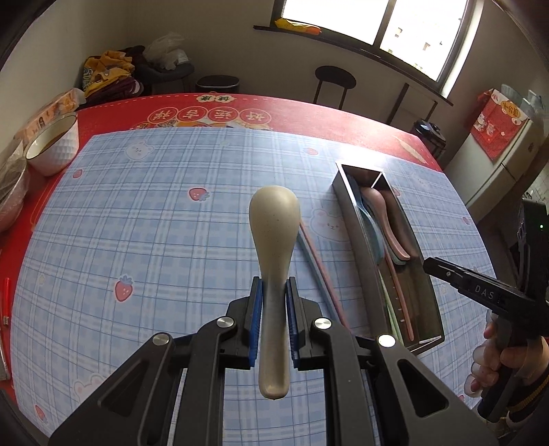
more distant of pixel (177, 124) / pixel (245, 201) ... pixel (177, 124)
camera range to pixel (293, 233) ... 0.137 m
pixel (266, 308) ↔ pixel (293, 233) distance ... 0.051 m
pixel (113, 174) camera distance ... 0.268 m
